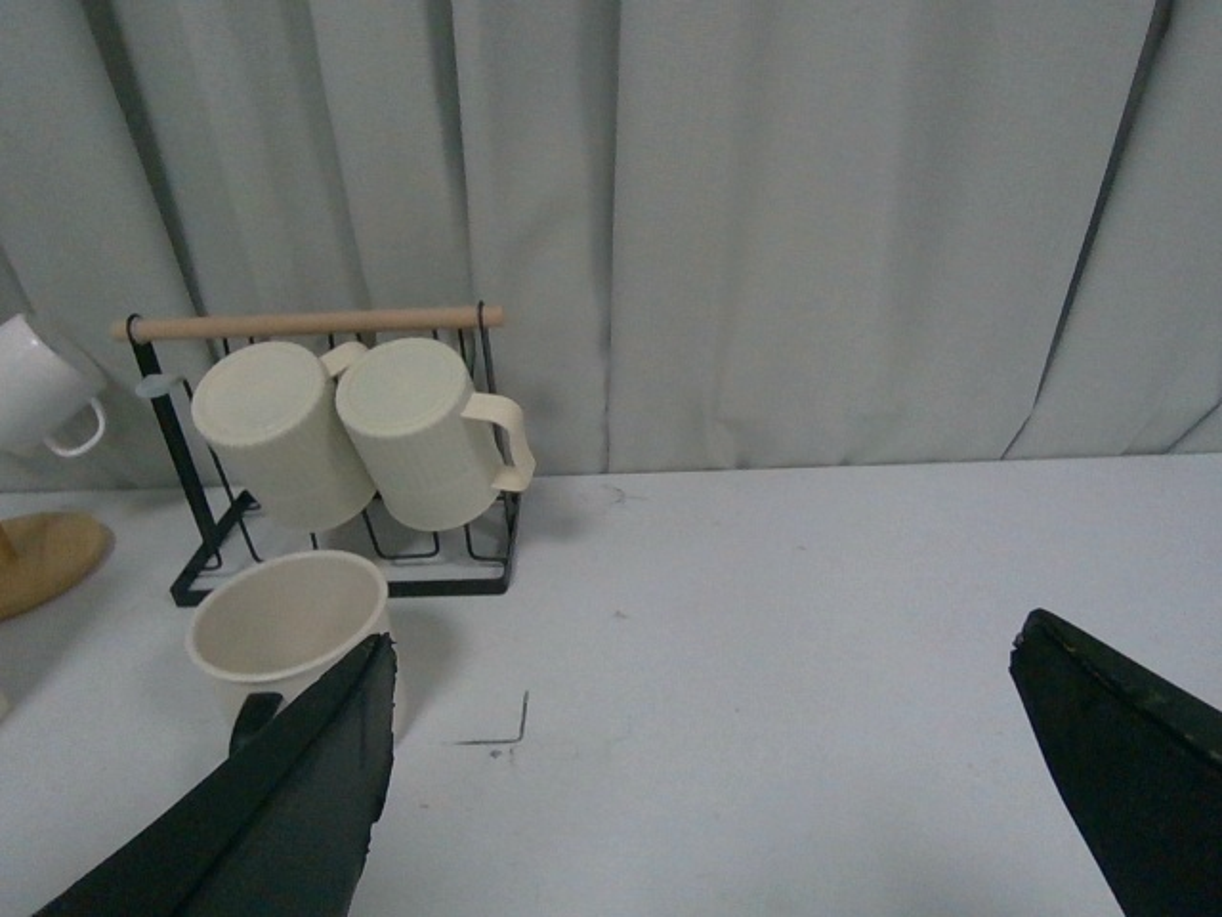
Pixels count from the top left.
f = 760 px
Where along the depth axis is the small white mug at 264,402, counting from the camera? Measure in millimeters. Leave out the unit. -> 412
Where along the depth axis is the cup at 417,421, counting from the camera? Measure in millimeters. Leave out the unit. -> 407
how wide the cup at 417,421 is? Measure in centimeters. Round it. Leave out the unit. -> 8
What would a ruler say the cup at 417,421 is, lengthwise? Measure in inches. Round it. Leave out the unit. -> 5
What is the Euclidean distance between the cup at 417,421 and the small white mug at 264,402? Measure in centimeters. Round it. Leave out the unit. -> 9
